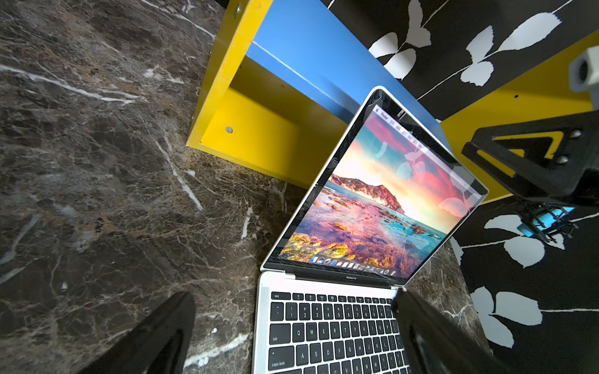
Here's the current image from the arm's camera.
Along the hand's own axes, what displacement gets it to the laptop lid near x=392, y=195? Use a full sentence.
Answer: In the end effector's frame, the offset from the fingertips to the laptop lid near x=392, y=195 is 11.0 cm to the right, 3.1 cm down and 14.1 cm forward.
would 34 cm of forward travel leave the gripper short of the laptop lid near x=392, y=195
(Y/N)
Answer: N
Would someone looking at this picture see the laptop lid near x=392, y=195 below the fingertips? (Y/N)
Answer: N.
